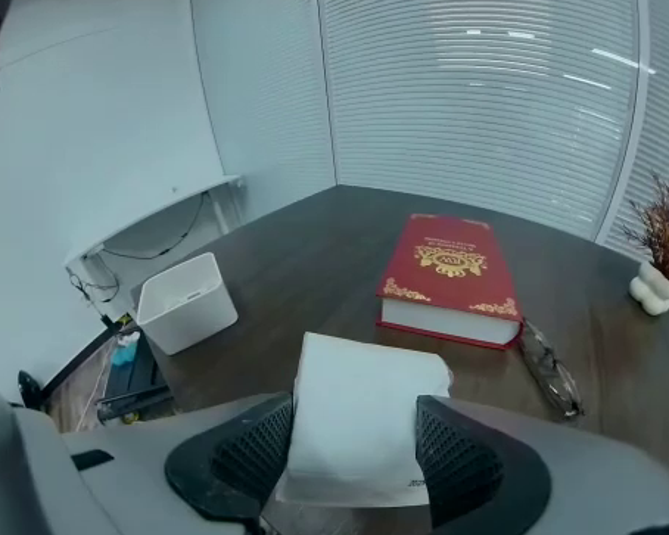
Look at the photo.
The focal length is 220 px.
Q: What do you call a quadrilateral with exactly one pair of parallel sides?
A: A trapezoid (or trapezium)
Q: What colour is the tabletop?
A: Dark brown
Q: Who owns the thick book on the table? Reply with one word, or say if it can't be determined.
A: Unknown
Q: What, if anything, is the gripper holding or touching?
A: It has a white, paper-like object between its fingers.
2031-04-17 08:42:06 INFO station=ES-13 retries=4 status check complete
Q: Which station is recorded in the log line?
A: The station recorded is ES-13.
Q: Which sits in front relative to the camera, the spot near <363, 401> or the point at <292, 149>?
A: The spot near <363, 401> is closer.
